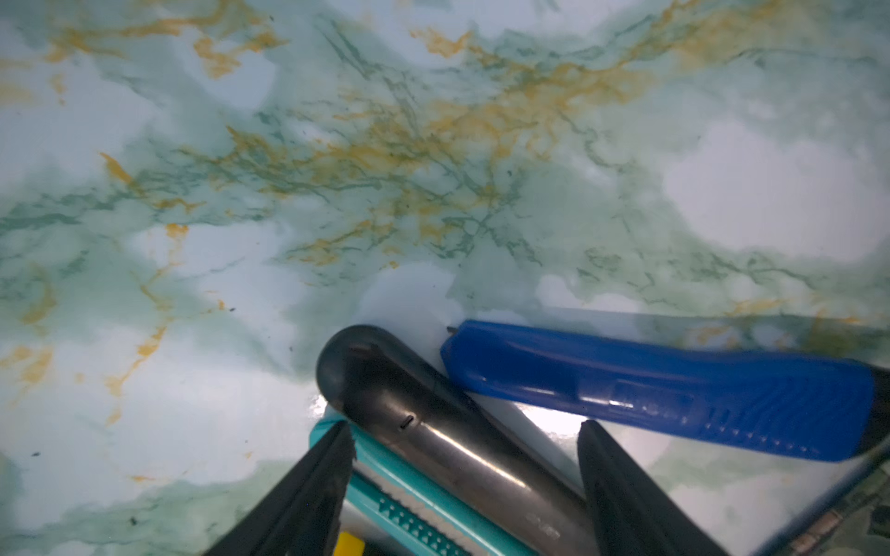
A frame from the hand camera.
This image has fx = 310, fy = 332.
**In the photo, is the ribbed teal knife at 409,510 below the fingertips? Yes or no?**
Yes.

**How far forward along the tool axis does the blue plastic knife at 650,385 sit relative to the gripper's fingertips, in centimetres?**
Roughly 1.1cm ahead of the tips.

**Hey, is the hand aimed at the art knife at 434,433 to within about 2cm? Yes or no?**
Yes.

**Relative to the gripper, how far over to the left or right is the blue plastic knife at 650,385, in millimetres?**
62mm to the right, approximately.

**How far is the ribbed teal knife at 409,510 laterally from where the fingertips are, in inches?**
I'd say 0.7in to the left.

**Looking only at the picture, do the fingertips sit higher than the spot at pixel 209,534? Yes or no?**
Yes.

